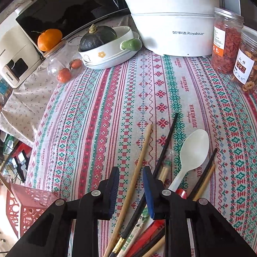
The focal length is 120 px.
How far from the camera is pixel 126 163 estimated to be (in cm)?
16.8

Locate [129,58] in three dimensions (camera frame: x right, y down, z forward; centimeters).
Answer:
(0.1, -17.8, 27.3)

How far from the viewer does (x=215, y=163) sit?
4.97 inches

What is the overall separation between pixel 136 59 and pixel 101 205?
1.025 ft

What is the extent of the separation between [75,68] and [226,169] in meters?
0.467

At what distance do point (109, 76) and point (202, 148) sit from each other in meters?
0.248

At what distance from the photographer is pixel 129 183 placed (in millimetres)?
153

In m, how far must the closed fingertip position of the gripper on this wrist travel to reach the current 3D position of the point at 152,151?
0.051

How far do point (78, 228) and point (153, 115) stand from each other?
175 mm

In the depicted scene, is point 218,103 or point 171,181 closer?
point 171,181

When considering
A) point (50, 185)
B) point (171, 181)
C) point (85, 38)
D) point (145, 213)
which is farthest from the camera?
point (85, 38)

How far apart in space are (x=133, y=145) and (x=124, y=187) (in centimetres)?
6.3

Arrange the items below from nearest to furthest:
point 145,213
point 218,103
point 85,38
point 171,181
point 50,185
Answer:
point 145,213 < point 171,181 < point 218,103 < point 50,185 < point 85,38

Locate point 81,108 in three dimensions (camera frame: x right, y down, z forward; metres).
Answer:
(-0.101, -0.044, 0.251)

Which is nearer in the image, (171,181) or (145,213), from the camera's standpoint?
(145,213)

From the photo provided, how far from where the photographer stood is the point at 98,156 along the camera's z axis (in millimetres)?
188

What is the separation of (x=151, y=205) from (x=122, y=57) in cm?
29.2

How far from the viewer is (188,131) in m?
0.160

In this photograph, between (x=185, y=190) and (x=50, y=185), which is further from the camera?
(x=50, y=185)

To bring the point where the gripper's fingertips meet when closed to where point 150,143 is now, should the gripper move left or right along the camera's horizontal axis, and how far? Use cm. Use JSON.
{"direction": "right", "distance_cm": 2.7}

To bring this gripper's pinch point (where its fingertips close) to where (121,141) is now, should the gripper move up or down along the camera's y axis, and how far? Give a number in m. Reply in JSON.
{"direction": "up", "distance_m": 0.027}

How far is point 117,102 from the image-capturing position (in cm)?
22.5

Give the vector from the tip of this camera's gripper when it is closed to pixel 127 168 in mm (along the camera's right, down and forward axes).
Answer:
(-6, 9, 38)

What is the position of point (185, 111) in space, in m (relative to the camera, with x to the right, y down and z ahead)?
(0.088, -0.028, 0.175)

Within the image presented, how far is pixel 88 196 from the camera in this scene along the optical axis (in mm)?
69

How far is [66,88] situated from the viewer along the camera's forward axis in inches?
12.64

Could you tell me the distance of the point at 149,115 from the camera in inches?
7.53
